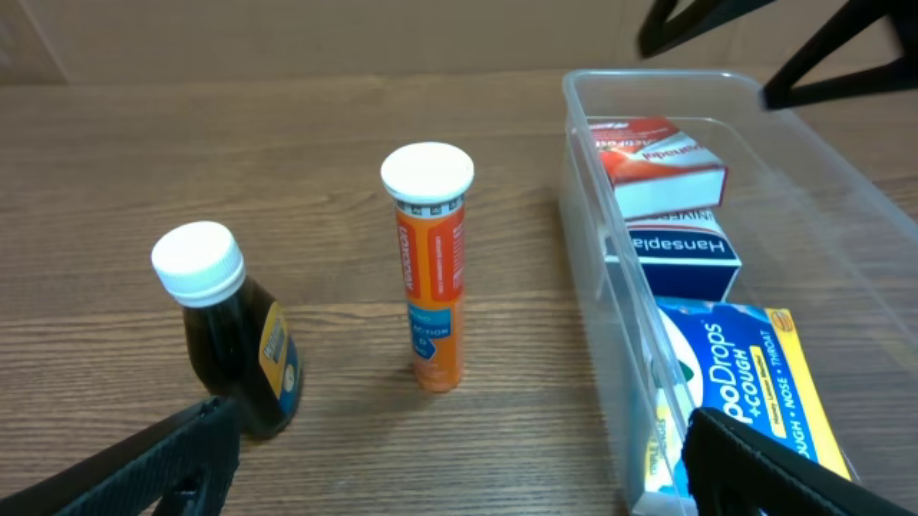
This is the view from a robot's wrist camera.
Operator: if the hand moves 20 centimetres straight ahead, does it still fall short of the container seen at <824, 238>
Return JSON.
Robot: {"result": false}
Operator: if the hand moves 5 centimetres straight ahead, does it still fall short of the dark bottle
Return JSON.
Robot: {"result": true}
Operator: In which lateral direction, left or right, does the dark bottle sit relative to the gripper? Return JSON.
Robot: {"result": "left"}
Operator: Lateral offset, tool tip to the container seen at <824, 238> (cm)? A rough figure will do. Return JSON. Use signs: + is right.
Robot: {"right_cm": 20}
